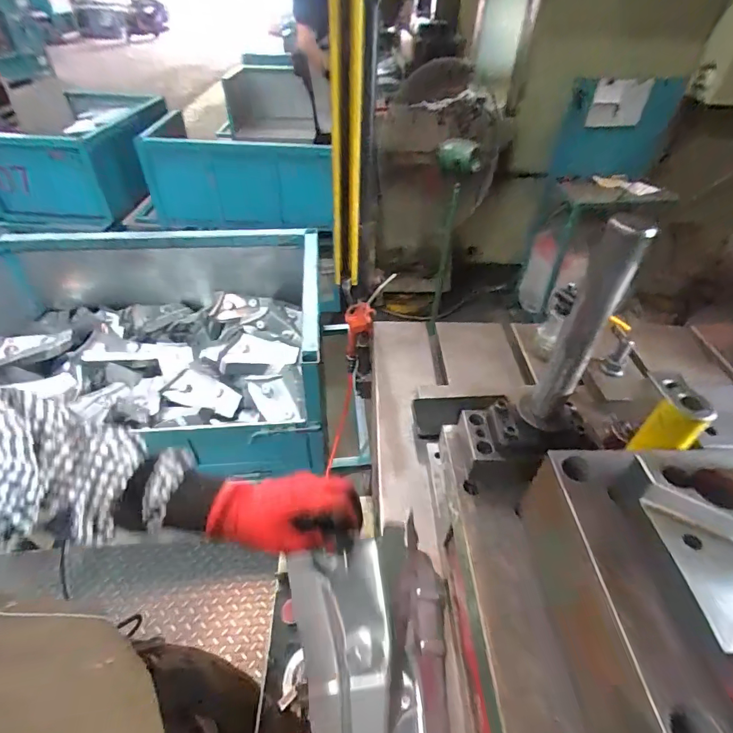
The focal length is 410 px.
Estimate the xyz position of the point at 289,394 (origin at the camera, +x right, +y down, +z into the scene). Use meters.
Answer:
(-0.204, 0.075, 1.093)

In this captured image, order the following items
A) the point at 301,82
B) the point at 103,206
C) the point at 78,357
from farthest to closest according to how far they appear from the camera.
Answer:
the point at 301,82
the point at 103,206
the point at 78,357

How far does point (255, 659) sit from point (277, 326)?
88.1 centimetres

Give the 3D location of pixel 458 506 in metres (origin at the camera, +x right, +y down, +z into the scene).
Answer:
(0.104, 0.157, 0.466)

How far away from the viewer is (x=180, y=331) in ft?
4.283

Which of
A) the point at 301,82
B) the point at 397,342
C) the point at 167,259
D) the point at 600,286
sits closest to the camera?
the point at 600,286

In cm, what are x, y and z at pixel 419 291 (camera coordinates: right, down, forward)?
(34.4, -48.9, 269.6)

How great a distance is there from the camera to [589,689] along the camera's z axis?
324 mm

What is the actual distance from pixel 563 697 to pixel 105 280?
1.531 meters

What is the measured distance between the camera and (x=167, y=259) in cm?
130.1

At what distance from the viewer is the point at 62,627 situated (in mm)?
221

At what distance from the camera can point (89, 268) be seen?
1326mm

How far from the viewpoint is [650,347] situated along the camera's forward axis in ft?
2.869

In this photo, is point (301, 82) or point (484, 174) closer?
point (484, 174)

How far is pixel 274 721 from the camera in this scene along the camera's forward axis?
44.9 centimetres

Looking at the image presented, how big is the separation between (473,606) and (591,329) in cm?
28.0

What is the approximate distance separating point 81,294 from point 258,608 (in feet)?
3.933

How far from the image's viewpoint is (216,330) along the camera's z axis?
134.4 cm

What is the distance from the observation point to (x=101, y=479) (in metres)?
0.359

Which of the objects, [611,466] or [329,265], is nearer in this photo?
[611,466]

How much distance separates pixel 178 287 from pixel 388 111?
145.1cm

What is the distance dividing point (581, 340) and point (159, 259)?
4.234 feet

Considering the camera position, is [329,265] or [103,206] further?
[329,265]
